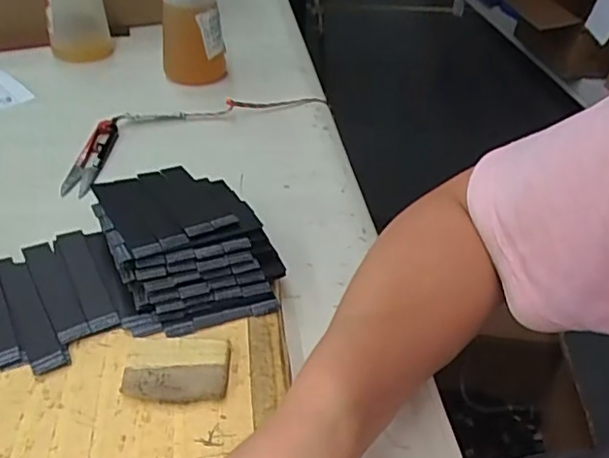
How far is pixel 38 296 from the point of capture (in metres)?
0.36

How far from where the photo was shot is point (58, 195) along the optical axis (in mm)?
480

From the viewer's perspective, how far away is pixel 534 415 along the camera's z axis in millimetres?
1199

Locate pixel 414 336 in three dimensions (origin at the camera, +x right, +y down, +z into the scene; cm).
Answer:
(5.5, 5.3, 30.0)

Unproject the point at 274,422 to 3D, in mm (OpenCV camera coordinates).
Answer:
(-11, 72, 224)

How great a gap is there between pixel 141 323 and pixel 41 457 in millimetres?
88

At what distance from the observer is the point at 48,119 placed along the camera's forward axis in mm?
588

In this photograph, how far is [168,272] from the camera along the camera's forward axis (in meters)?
0.36

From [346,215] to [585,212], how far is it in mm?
197

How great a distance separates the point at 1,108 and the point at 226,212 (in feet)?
1.11

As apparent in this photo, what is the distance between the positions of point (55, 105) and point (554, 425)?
3.532 ft

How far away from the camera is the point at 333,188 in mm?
492

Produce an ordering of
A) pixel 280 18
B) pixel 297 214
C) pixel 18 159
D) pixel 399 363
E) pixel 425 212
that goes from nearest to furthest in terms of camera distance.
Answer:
pixel 399 363
pixel 425 212
pixel 297 214
pixel 18 159
pixel 280 18

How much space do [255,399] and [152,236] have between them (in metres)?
0.12

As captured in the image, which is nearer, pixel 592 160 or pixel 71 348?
pixel 592 160

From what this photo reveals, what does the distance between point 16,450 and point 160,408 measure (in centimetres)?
6.8

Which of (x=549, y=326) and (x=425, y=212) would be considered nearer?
(x=549, y=326)

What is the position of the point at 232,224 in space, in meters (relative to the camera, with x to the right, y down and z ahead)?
(-0.046, -0.003, 0.384)

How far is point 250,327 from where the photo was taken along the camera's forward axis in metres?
0.35

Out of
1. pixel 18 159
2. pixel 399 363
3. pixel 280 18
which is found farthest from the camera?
pixel 280 18

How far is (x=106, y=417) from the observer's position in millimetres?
303

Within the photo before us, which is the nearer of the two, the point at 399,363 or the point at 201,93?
the point at 399,363

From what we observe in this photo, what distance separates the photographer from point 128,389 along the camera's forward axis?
0.31 meters
